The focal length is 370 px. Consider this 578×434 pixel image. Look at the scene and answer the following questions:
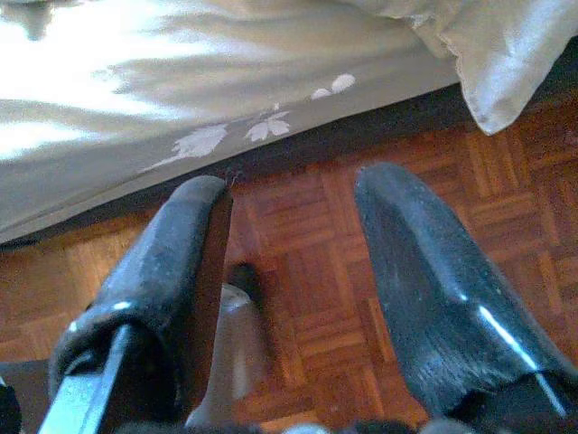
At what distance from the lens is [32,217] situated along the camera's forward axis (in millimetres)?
383

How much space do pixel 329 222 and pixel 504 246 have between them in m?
0.35

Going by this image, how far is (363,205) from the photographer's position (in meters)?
0.10

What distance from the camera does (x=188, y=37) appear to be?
10.36 inches

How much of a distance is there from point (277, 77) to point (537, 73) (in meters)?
0.19

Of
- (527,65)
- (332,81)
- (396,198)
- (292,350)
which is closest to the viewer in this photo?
(396,198)

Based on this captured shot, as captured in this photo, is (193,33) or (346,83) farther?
(346,83)

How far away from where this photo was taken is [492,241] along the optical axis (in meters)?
0.72

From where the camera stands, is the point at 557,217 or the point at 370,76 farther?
the point at 557,217

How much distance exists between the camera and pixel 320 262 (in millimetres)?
707

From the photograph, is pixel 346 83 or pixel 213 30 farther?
pixel 346 83

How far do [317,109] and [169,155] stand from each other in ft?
0.52

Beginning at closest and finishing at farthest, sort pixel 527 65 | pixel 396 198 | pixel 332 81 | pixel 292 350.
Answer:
pixel 396 198, pixel 527 65, pixel 332 81, pixel 292 350

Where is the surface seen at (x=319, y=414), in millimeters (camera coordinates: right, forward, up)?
(62, 710, -397)

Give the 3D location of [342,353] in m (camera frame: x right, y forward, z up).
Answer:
(0.107, 0.708, -0.277)

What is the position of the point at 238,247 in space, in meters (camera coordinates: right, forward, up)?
(-0.095, 0.702, -0.068)

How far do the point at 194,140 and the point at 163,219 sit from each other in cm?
29.2

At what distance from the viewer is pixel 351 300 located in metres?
0.71

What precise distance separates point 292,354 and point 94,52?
61.1 cm

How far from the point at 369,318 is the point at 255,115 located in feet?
1.70

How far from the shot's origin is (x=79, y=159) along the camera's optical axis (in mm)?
304

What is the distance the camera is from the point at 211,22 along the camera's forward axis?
0.855ft

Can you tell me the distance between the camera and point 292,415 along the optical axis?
27.97 inches
